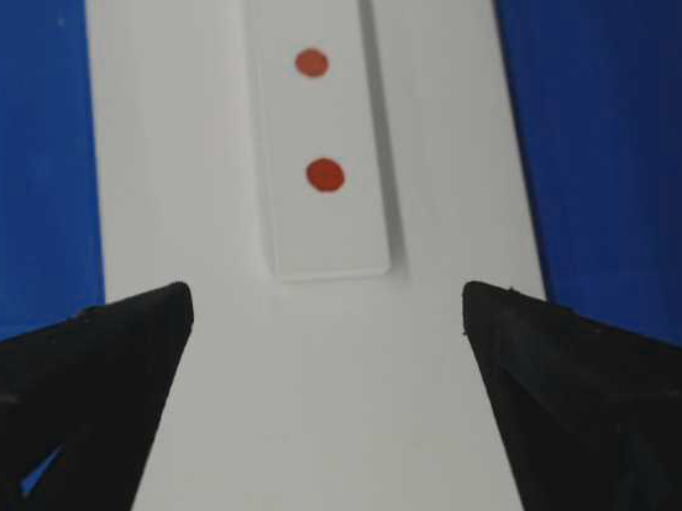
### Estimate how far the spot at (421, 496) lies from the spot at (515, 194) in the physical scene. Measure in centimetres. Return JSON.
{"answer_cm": 16.5}

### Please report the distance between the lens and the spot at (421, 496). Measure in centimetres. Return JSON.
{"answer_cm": 38.2}

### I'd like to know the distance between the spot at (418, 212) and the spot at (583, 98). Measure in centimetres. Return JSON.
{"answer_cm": 12.3}

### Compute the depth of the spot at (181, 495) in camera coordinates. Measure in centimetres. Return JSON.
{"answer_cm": 36.6}

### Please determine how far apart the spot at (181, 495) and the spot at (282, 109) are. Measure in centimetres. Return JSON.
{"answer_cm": 19.5}

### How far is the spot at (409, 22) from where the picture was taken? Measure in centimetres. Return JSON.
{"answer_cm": 44.7}

